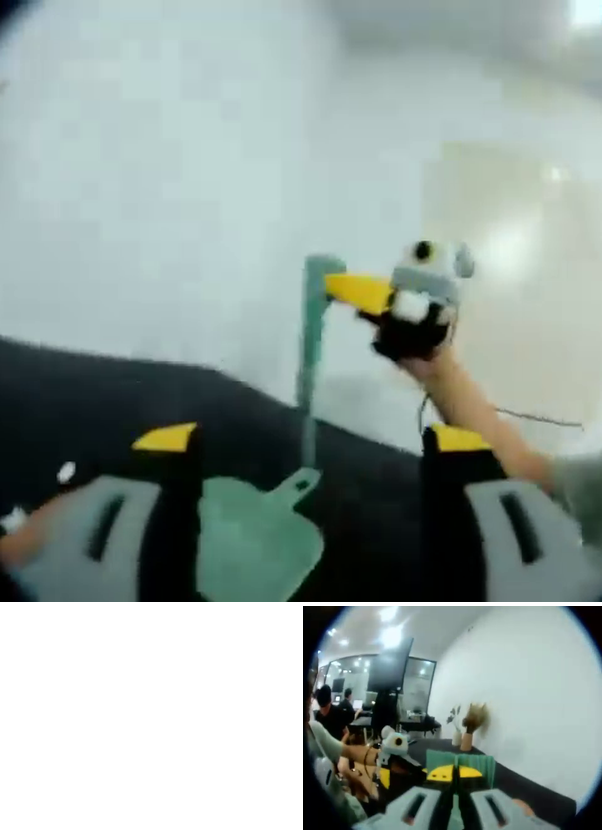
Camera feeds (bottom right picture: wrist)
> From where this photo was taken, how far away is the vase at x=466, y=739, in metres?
Around 0.707 metres
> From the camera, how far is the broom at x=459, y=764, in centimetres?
Around 11.3 centimetres
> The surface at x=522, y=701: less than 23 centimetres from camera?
No
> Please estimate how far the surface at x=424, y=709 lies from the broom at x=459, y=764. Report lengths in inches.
Around 105.0 inches
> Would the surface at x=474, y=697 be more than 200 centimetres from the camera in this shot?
No
